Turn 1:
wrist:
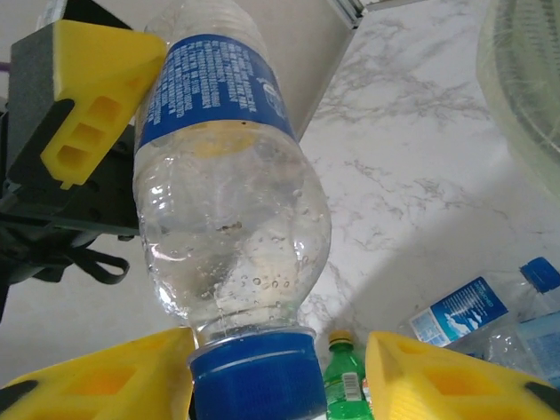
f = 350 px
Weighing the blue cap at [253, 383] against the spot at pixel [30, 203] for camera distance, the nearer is the blue cap at [253, 383].
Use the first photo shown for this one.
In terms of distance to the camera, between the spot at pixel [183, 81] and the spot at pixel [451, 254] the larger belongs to the spot at pixel [451, 254].
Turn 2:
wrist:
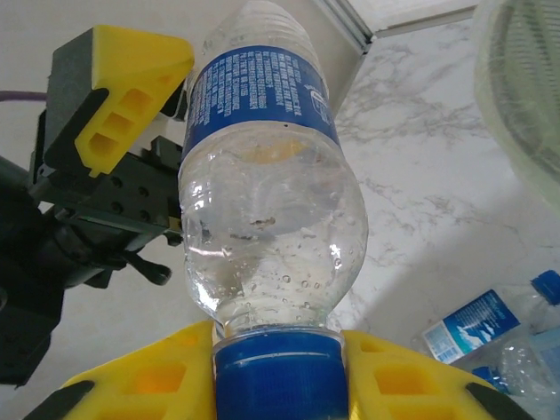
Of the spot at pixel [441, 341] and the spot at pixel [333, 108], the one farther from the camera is the spot at pixel [333, 108].
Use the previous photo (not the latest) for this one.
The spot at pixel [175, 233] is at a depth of 8.8cm.
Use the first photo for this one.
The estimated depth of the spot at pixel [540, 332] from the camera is 29.8cm.
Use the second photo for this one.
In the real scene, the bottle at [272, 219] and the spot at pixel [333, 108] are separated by 78.0cm, point to point.
